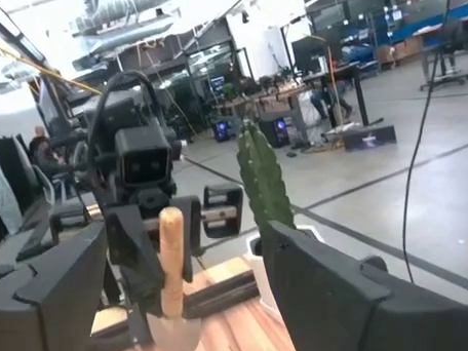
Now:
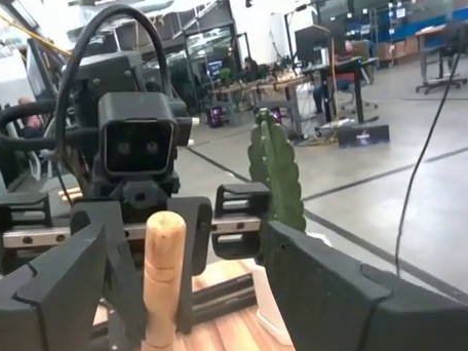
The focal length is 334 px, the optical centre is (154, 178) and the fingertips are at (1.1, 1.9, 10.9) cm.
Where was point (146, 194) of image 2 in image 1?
[154, 197]
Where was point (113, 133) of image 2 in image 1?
[128, 158]
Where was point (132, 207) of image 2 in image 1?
[146, 208]
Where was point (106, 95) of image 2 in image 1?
[120, 131]
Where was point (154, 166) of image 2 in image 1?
[157, 177]
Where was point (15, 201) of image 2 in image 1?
[65, 210]
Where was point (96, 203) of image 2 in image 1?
[122, 207]
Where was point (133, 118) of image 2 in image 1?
[141, 146]
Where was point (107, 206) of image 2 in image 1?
[129, 208]
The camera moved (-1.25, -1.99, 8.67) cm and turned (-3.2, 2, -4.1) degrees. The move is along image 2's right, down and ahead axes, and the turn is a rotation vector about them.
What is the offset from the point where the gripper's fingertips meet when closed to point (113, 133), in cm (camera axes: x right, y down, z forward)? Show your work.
Same point in image 1: (128, 158)
Lens distortion: small
With the camera's turn undone = (128, 158) rotated by (3.2, -2, 4.1) degrees = (118, 137)
Parallax in x = 118 - 113 = 5 px, too small to triangulate
Depth by eye ≈ 20.6 cm
Right of the camera = (x - centre x) * depth / focal length = (113 - 154) * 20.6 / 334 = -2.5 cm
Down from the camera = (y - centre y) * depth / focal length = (133 - 178) * 20.6 / 334 = -2.8 cm
From the fingertips = (right, down, depth) - fingertips = (-2.5, -2.8, 20.6) - (1.1, 1.9, 10.9) = (-3.6, -4.7, 9.7) cm
Would the fingertips close on that exact spot? no
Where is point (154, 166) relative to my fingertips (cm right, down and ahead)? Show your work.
Same point in image 1: (157, 177)
Lens distortion: small
With the camera's turn undone = (157, 177) rotated by (3.2, -2, 4.1) degrees = (146, 158)
Parallax in x = 146 - 154 = -8 px, too small to triangulate
Depth by eye ≈ 23.3 cm
Right of the camera = (x - centre x) * depth / focal length = (154 - 154) * 23.3 / 334 = 0.0 cm
Down from the camera = (y - centre y) * depth / focal length = (166 - 178) * 23.3 / 334 = -0.8 cm
From the fingertips = (right, down, depth) - fingertips = (0.0, -0.8, 23.3) - (1.1, 1.9, 10.9) = (-1.1, -2.7, 12.4) cm
Would the fingertips close on that exact spot? no
